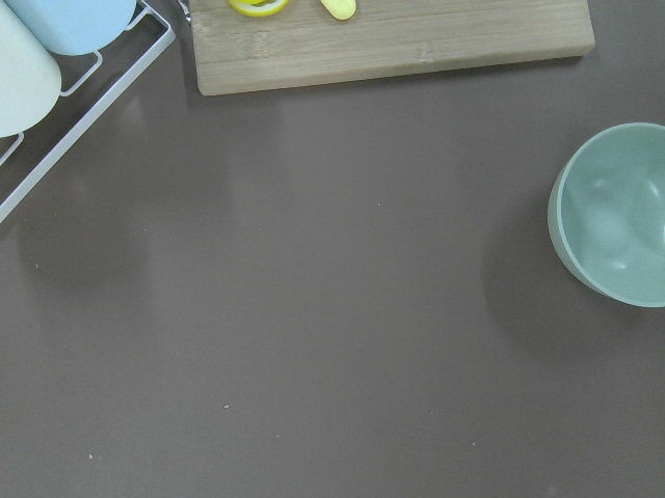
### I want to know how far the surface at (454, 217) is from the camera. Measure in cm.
39.7 centimeters or so.

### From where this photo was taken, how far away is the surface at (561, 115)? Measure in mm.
The camera is 409 millimeters from the surface at (561, 115).

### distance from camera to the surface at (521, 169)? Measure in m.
That's 0.404 meters.

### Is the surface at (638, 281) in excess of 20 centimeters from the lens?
yes

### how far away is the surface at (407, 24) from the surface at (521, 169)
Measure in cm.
My estimate is 15.1 centimeters.

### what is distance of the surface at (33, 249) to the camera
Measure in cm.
Approximately 38.0 centimeters.

